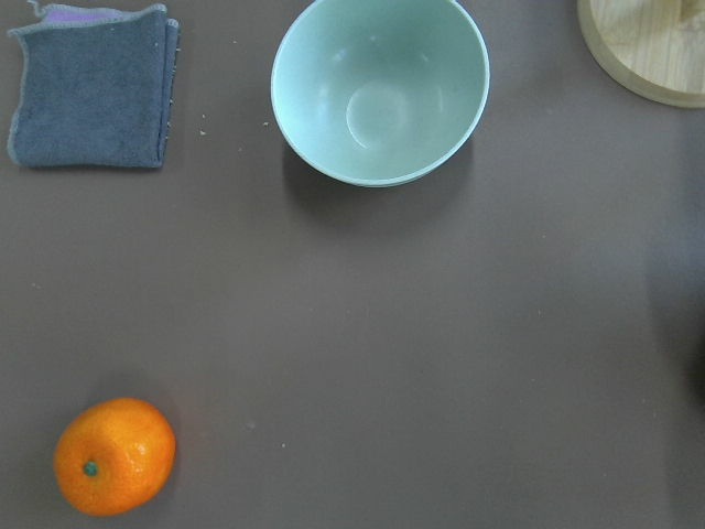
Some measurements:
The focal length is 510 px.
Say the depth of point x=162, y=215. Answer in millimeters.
Around 384 mm.

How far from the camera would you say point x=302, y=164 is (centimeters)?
Around 37.3 cm.

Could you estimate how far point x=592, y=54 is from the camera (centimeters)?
Around 35.4 cm.

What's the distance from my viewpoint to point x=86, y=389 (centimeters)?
Around 37.7 cm.

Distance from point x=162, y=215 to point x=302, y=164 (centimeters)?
Around 11.3 cm.

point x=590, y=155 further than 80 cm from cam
No.

